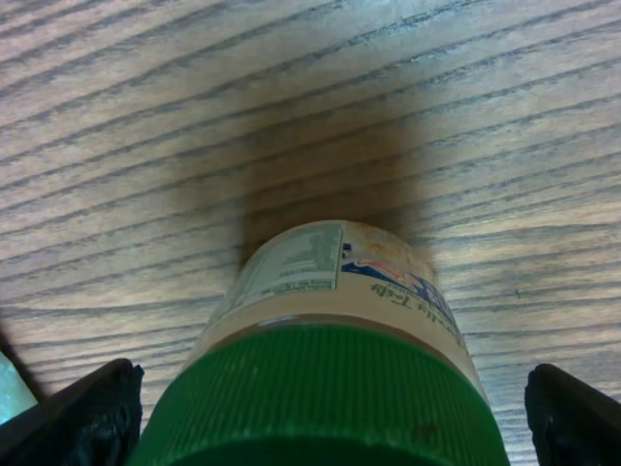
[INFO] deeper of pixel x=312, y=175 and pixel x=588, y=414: pixel x=312, y=175
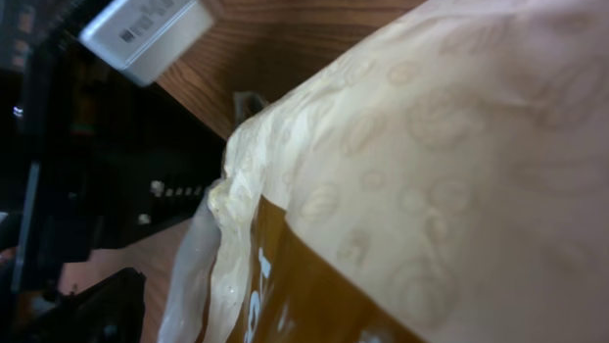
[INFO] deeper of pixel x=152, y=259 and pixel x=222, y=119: pixel x=152, y=259
